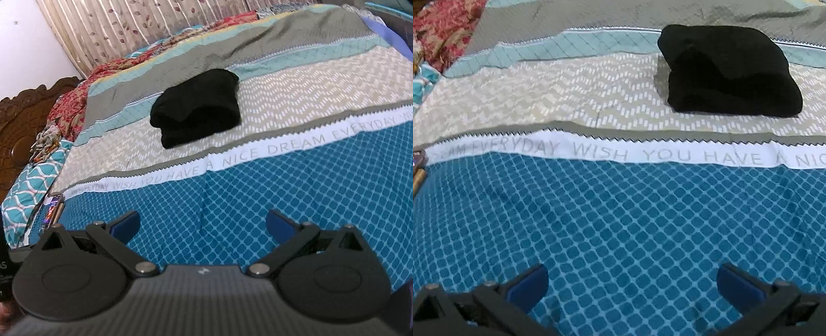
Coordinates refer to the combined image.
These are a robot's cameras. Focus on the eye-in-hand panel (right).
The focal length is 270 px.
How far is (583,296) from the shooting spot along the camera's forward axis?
165 millimetres

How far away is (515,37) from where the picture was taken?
1.791 ft

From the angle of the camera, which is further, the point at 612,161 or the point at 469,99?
the point at 469,99

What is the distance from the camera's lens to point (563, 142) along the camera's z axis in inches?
10.97

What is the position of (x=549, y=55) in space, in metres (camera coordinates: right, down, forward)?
(-0.140, -0.226, 0.491)

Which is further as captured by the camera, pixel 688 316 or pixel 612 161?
pixel 612 161

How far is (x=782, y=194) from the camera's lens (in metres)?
0.203

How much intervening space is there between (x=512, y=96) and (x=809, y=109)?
426 mm

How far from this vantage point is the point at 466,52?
576 millimetres

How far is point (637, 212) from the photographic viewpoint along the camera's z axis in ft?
0.698

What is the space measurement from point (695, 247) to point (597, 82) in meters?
0.287

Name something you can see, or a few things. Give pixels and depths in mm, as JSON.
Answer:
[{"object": "folded black pants", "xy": [731, 71], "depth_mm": 273}]

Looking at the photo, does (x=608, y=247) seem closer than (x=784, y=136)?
Yes

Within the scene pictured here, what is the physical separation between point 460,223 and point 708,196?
227mm

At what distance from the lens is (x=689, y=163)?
24.5 cm

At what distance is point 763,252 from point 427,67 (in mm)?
806

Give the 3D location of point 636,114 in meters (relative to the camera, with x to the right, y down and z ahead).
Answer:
(0.019, -0.063, 0.316)

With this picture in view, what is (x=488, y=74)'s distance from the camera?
490mm
